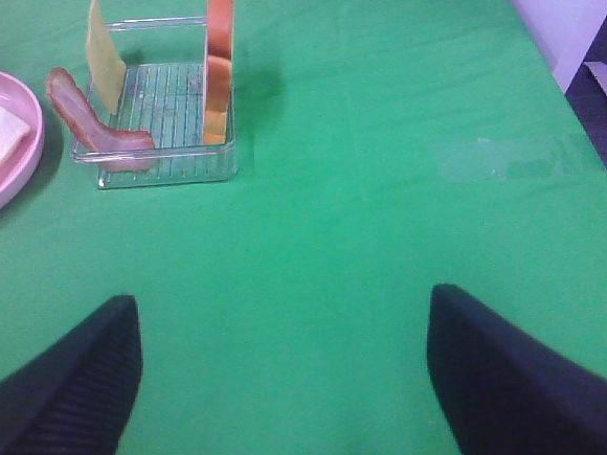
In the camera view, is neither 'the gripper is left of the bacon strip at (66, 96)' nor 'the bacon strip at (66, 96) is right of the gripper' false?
No.
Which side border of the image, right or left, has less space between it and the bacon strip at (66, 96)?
Left.
